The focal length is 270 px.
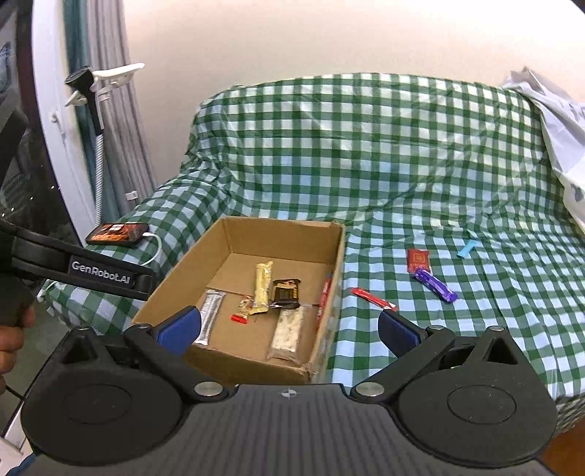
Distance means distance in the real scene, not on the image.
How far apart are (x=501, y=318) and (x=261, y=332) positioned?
47.8 centimetres

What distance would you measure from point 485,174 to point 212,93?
39.93 inches

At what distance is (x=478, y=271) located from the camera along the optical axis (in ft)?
1.78

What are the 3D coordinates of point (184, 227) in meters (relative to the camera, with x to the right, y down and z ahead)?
(-0.264, -0.045, 0.647)

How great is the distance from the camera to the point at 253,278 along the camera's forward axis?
58.4 centimetres

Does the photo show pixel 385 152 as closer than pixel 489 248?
No

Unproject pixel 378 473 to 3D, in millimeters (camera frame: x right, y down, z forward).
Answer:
(15, 38, 32)

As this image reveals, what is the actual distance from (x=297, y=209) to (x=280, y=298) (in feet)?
1.41

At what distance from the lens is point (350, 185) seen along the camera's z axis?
0.80 metres

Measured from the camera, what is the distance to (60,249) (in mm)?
106

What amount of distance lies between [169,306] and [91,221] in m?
0.97

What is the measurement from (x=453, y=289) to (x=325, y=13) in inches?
37.09

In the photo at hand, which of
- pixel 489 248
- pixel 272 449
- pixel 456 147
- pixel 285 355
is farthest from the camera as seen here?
pixel 456 147

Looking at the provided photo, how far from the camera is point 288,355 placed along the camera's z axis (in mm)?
390

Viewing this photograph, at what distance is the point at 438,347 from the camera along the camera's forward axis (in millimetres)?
74

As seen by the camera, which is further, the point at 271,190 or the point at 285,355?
the point at 271,190

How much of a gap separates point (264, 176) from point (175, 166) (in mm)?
538

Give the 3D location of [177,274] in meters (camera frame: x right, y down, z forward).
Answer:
(-0.206, 0.054, 0.472)

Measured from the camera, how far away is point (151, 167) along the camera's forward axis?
3.736 feet

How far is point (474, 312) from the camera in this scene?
45.0cm

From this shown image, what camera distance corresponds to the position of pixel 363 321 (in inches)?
19.16

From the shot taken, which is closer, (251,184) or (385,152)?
(385,152)

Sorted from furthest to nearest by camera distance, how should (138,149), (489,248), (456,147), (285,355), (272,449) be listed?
(138,149) > (456,147) > (489,248) > (285,355) > (272,449)
